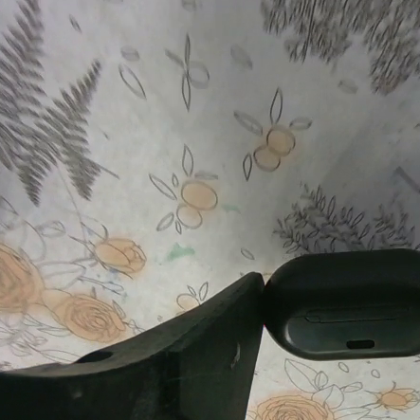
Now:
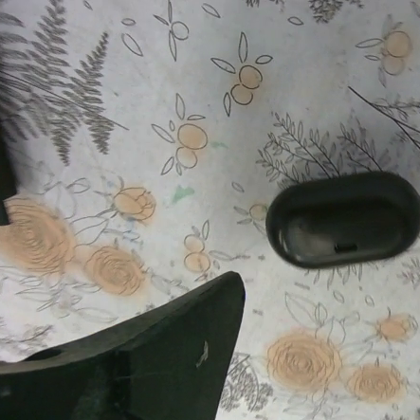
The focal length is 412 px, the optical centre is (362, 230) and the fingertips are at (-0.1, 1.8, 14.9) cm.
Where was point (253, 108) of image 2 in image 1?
[279, 175]
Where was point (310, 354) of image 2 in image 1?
[303, 412]
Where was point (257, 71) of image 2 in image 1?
[290, 136]
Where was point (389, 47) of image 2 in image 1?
out of view
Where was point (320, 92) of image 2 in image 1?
[363, 169]
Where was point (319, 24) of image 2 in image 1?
[377, 95]
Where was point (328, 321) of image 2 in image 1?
[328, 387]
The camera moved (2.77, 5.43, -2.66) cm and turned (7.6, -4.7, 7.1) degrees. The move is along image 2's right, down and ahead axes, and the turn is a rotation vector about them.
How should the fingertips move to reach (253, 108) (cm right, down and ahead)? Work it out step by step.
In image 1: (279, 175)
Lens distortion: small
Without the rotation = (279, 175) rotated by (-7.6, 4.7, -7.1) degrees = (311, 239)
Parallax in y = 239 - 108 = 131 px
Pixels from centre = 239 - 230 = 9 px
Depth = (focal length * move down - pixels from centre * move ahead) / parallax = (412 * 5.43 - 9 * (-2.66)) / 131 = (2237.16 - (-23.94)) / 131 = 2261.1 / 131 = 17.3 cm
Right of the camera = (x - centre x) * depth / focal length = (253 - 362) * 17.3 / 412 = -4.6 cm
Down from the camera = (y - centre y) * depth / focal length = (108 - 230) * 17.3 / 412 = -5.1 cm
Offset = (right, down, depth) - fingertips = (-4.6, -5.1, 17.3) - (-0.1, 1.8, 14.9) = (-4.5, -6.9, 2.4) cm
Between the fingers? no
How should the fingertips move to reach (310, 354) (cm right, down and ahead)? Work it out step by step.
In image 1: (303, 412)
Lens distortion: small
Without the rotation = (303, 412) rotated by (-7.6, 4.7, -7.1) degrees = (362, 485)
Parallax in y = 485 - 354 = 131 px
Pixels from centre = 485 - 230 = 255 px
Depth = (focal length * move down - pixels from centre * move ahead) / parallax = (412 * 5.43 - 255 * (-2.66)) / 131 = (2237.16 - (-678.3)) / 131 = 2915.46 / 131 = 22.3 cm
Right of the camera = (x - centre x) * depth / focal length = (310 - 362) * 22.3 / 412 = -2.8 cm
Down from the camera = (y - centre y) * depth / focal length = (354 - 230) * 22.3 / 412 = 6.7 cm
Offset = (right, down, depth) - fingertips = (-2.8, 6.7, 22.3) - (-0.1, 1.8, 14.9) = (-2.7, 4.9, 7.4) cm
Between the fingers? no
